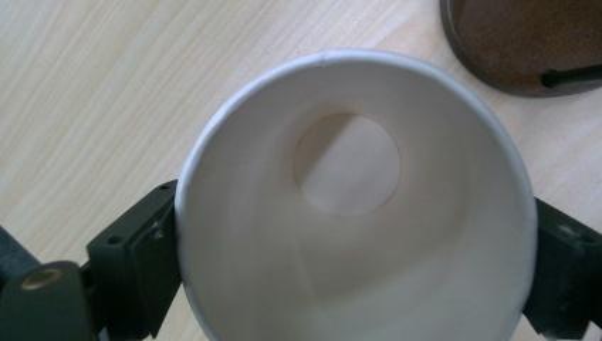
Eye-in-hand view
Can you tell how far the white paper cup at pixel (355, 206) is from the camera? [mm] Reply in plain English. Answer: The estimated depth of the white paper cup at pixel (355, 206) from the camera is 175 mm.
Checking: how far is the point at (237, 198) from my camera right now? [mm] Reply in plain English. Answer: The range from the camera to the point at (237, 198) is 99 mm.
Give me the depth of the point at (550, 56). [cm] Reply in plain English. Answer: Looking through the camera, the point at (550, 56) is about 14.9 cm away.
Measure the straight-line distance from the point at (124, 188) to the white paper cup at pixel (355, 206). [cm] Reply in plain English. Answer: The point at (124, 188) and the white paper cup at pixel (355, 206) sit about 15.3 cm from each other.
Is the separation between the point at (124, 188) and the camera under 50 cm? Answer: yes
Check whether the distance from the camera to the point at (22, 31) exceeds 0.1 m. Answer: yes
